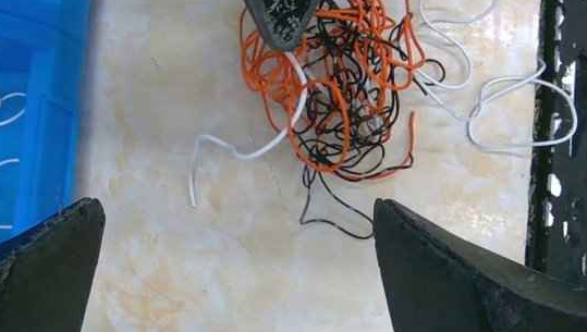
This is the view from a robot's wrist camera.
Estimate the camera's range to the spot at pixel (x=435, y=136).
11.2 in
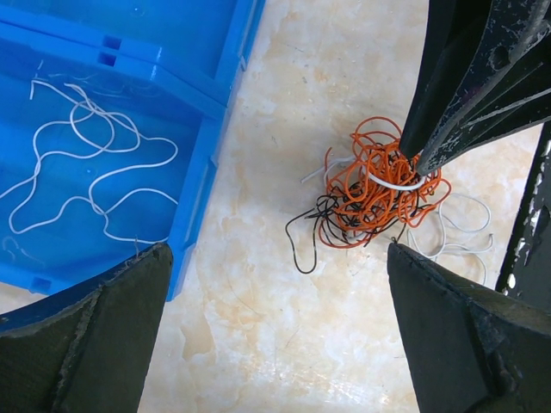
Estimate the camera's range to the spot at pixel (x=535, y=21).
4.8 in
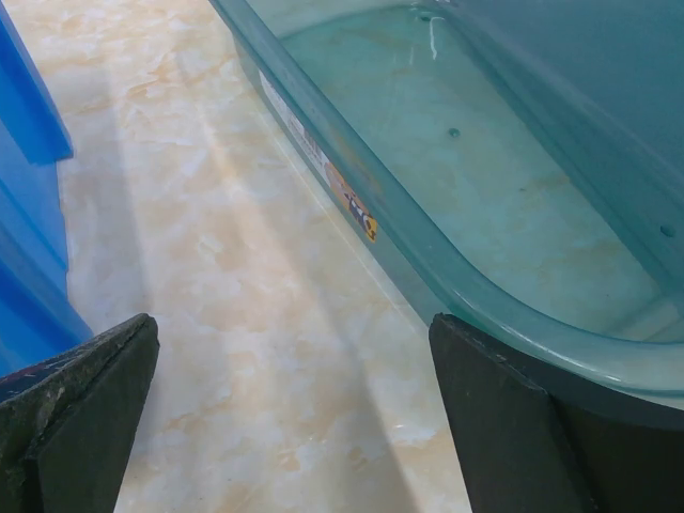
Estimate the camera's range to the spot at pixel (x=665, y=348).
5.5 in
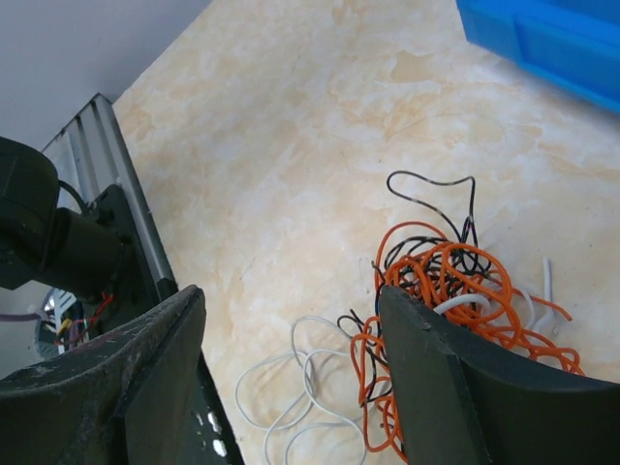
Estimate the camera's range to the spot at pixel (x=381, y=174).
11.0 in
